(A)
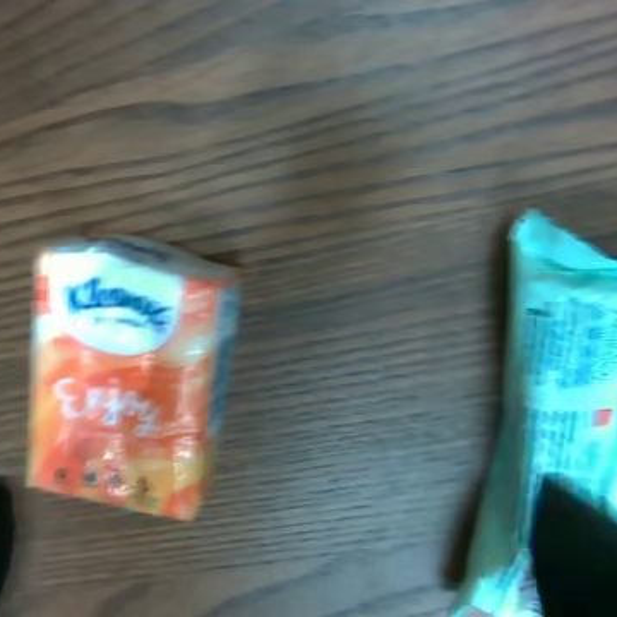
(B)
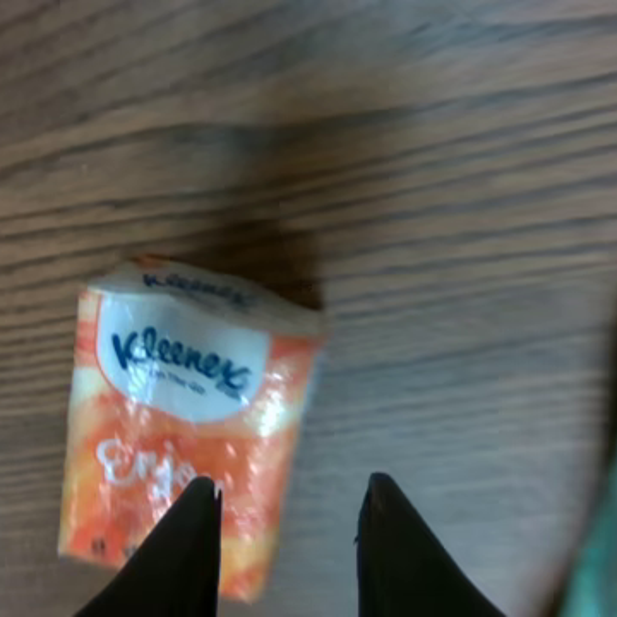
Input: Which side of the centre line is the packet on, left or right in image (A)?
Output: left
